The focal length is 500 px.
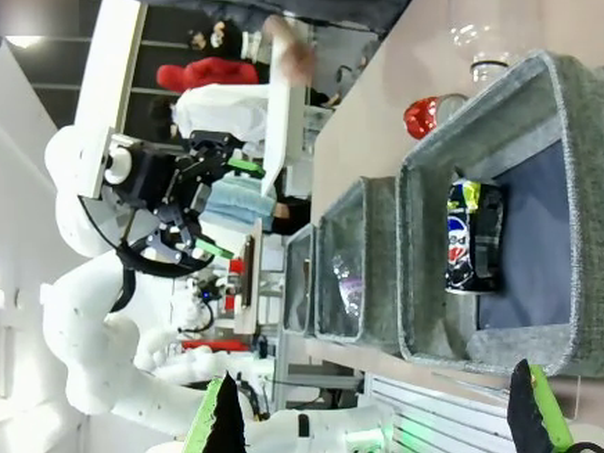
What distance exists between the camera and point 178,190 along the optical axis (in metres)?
0.504

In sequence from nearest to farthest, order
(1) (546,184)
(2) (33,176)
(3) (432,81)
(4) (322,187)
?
(1) (546,184) < (3) (432,81) < (4) (322,187) < (2) (33,176)

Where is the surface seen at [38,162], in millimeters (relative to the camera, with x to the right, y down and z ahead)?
(-2164, -536, 3756)

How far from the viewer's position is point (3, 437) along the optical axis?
9.674 feet

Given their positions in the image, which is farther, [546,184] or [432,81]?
[432,81]

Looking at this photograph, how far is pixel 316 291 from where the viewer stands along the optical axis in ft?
2.974

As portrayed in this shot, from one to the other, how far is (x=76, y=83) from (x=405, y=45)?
5.415 m

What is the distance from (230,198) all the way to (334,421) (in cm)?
189.2

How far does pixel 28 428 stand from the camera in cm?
345.5

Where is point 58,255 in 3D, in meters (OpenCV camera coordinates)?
(-2.319, 0.273, 4.450)

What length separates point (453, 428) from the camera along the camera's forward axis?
2.538 feet

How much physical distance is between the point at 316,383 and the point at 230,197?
112.7 centimetres

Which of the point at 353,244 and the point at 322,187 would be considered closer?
the point at 353,244

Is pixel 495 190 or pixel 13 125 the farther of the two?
pixel 13 125

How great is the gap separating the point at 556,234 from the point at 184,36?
5.957 m

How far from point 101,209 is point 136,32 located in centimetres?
573.9

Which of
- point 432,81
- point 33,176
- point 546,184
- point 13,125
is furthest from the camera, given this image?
point 33,176

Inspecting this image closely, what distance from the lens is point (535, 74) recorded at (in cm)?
32.3

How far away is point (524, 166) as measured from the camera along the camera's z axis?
1.400ft

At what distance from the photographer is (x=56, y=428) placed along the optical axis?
4202mm

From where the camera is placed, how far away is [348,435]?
1.041 metres

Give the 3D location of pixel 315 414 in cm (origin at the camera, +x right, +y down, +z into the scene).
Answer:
(3.3, 43.0, 110.2)

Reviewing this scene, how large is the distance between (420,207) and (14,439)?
12.518 ft
